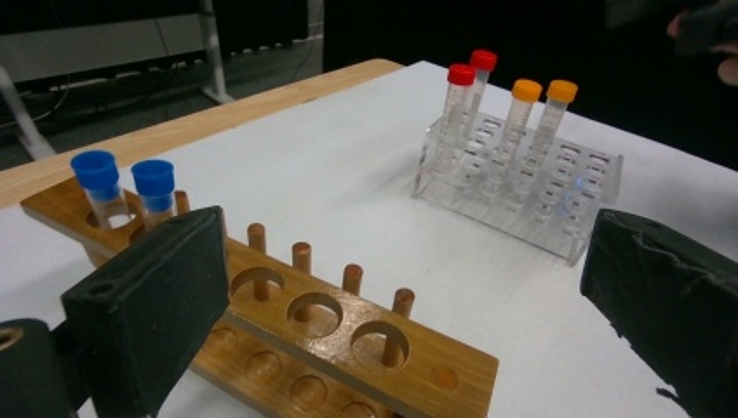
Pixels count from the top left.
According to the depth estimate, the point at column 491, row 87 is 621 millimetres from the camera.
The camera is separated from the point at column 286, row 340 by 147 millimetres.
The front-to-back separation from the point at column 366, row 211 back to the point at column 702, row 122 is 408 millimetres.
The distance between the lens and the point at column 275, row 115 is 472 millimetres.
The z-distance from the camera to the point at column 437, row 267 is 301 millimetres.
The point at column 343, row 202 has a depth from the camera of 354 millimetres.
